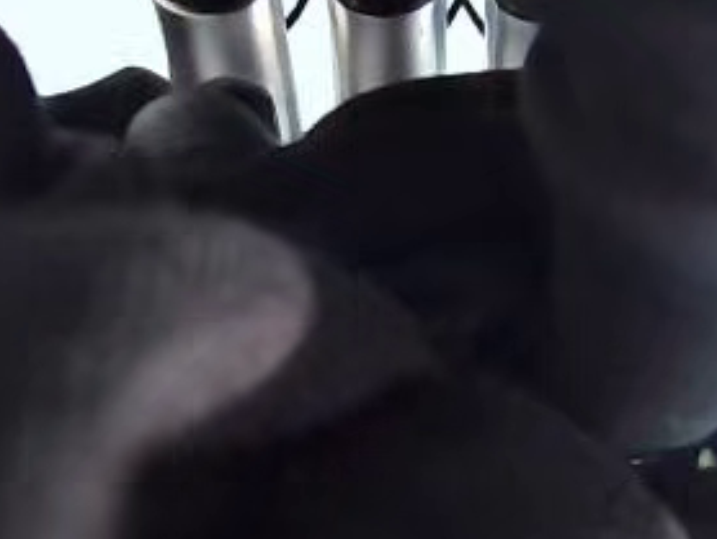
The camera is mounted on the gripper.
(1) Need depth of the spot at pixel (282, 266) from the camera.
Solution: 65 mm from the camera.
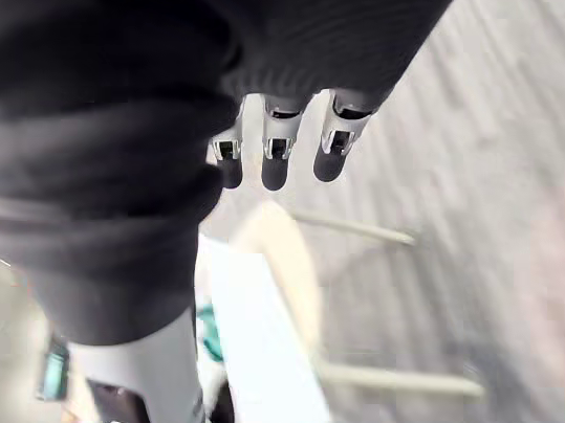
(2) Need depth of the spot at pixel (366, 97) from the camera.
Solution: 99 mm from the camera.
